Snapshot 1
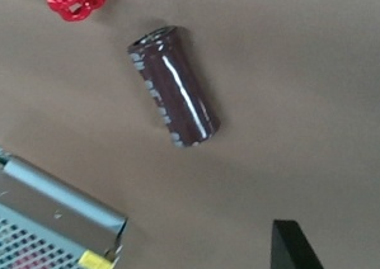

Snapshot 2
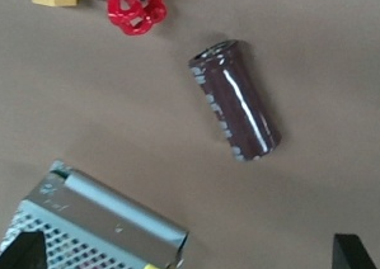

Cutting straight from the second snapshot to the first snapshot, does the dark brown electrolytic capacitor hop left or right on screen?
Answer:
Left.
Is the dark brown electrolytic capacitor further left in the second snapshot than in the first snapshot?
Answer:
No.
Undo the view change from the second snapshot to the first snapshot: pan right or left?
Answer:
Left.
